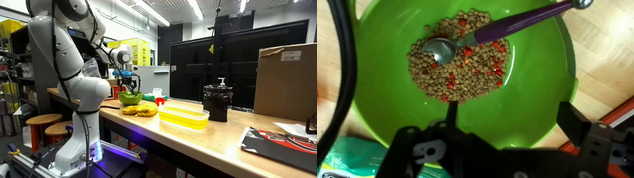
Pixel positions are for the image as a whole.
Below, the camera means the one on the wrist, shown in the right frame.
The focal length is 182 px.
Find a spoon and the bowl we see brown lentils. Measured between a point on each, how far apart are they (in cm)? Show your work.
Spoon: pixel (507, 27), depth ≈ 11.3 cm
Bowl we see brown lentils: pixel (465, 74), depth ≈ 22.3 cm
Gap in the image plane ≈ 3.8 cm
Depth gap = 22.3 - 11.3 = 11.0 cm
Straight-line distance = sqrt(gap in the image plane^2 + depth gap^2) = sqrt(3.8^2 + 11.0^2) = 11.6 cm
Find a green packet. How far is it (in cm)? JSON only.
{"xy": [354, 153], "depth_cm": 25.0}
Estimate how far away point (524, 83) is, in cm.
21.8
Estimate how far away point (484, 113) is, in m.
0.244
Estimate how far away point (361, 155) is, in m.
0.254
